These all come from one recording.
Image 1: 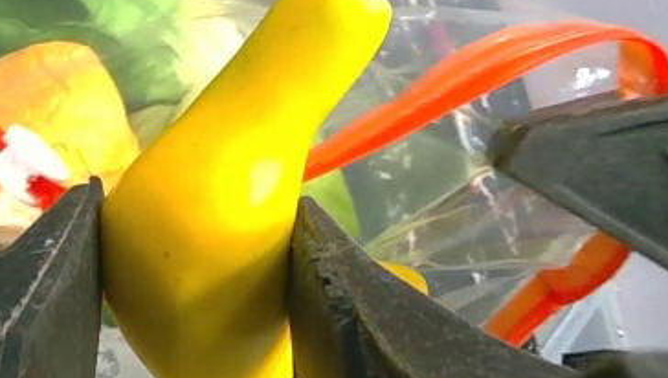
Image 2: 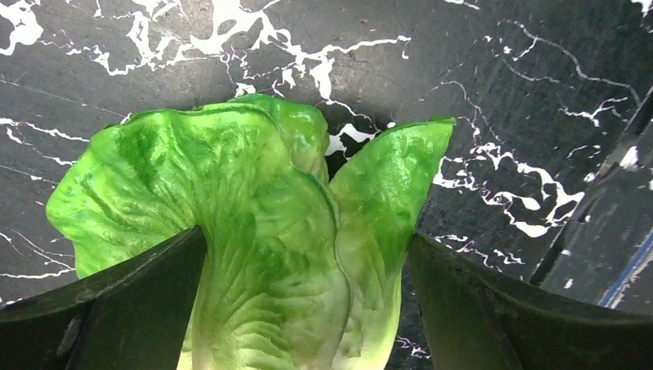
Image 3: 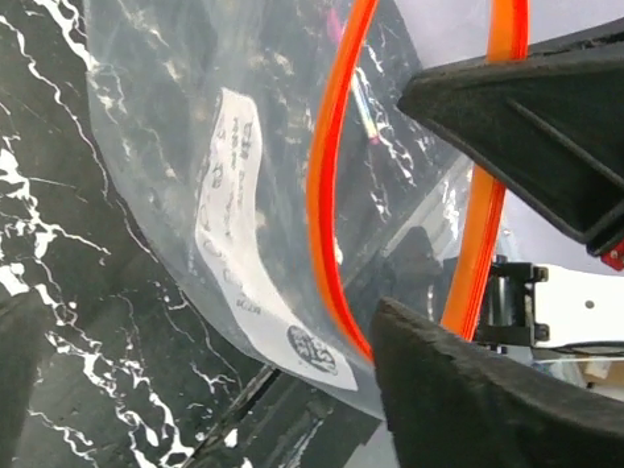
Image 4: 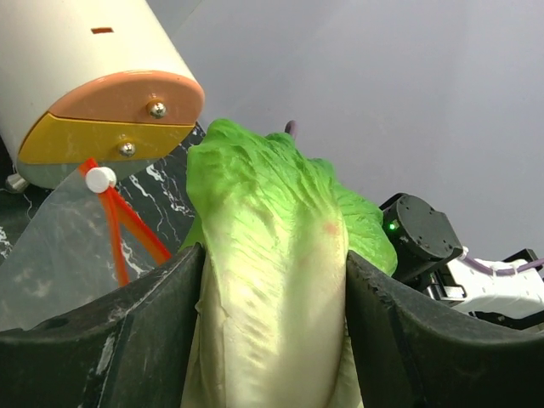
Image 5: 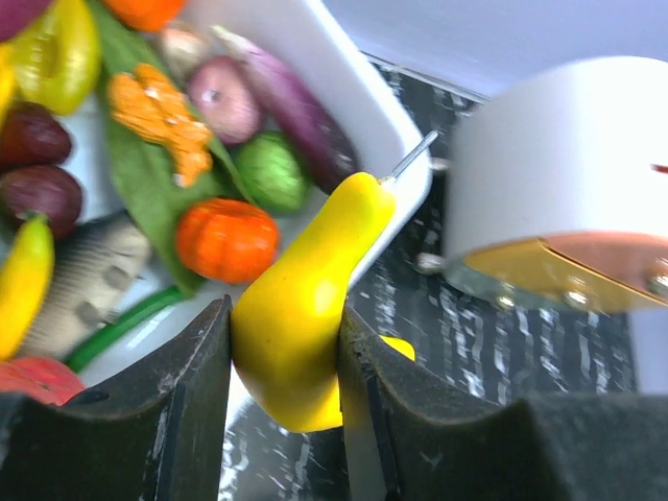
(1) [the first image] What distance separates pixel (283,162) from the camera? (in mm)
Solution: Somewhere near 121 millimetres.
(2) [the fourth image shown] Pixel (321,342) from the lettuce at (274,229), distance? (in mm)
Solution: Close to 42 millimetres.
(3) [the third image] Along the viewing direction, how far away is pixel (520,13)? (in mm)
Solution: That's 199 millimetres.
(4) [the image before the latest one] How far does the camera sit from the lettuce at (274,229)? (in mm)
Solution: 133 millimetres or so.
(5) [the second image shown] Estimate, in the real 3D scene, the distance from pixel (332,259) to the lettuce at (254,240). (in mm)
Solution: Around 28 millimetres.
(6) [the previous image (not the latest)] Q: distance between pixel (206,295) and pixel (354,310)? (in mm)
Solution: Straight line: 48 millimetres.
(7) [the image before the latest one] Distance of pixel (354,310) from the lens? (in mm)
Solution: 118 millimetres.
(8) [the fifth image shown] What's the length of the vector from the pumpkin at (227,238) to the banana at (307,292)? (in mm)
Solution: My estimate is 207 millimetres.
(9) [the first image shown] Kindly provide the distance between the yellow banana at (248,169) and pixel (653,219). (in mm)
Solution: Roughly 119 millimetres.
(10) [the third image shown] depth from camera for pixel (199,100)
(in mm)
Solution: Pixel (199,100) sits about 442 millimetres away.
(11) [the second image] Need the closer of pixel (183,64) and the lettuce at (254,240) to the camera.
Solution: I'd say the lettuce at (254,240).
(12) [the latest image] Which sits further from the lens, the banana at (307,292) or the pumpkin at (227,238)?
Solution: The pumpkin is further.
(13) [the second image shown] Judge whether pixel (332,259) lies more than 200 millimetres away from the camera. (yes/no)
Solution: No
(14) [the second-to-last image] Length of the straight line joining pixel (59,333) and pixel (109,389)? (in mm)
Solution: Looks like 15 millimetres.
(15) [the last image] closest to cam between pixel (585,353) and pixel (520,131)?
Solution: Pixel (520,131) is closer.
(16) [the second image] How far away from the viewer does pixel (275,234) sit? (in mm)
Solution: It's 126 millimetres away.
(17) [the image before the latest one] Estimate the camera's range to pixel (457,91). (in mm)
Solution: Roughly 706 millimetres from the viewpoint.
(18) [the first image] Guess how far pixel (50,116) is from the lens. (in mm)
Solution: 209 millimetres or so.
